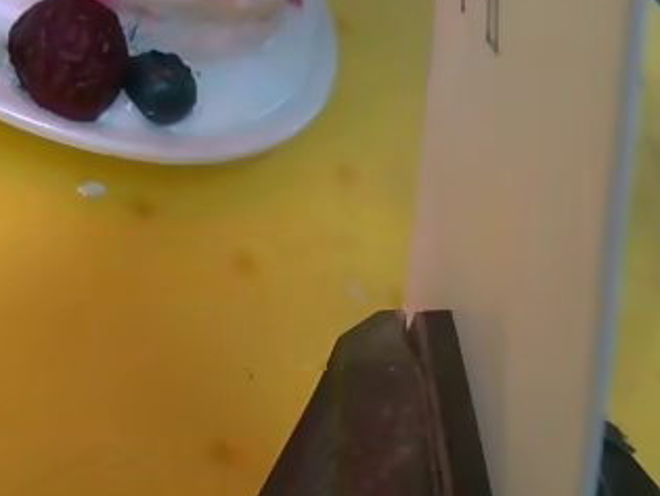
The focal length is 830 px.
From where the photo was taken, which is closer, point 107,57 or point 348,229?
point 107,57

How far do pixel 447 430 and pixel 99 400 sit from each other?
2.92 inches

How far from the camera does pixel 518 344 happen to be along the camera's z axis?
0.197 ft

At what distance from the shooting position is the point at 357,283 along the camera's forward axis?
0.559 feet

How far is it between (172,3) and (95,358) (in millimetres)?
63

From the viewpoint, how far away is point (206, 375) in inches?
5.41

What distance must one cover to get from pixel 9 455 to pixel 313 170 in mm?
92

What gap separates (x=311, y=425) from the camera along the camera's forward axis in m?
0.070

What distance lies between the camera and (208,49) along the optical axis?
0.161 meters

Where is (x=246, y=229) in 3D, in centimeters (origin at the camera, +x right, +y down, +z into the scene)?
(-1.6, -0.4, 16.2)

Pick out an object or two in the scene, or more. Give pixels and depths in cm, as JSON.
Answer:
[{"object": "dark berry", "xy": [70, 53], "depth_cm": 13.2}, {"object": "small white plate", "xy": [239, 114], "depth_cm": 16.3}]

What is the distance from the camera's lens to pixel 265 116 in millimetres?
167

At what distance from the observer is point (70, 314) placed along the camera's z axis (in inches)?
5.16

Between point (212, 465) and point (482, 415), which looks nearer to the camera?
point (482, 415)

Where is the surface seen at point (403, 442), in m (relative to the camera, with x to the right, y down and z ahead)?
(0.006, 0.016, 0.065)

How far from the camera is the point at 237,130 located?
0.160 meters

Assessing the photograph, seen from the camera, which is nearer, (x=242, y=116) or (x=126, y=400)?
(x=126, y=400)

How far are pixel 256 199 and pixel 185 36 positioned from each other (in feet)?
0.114
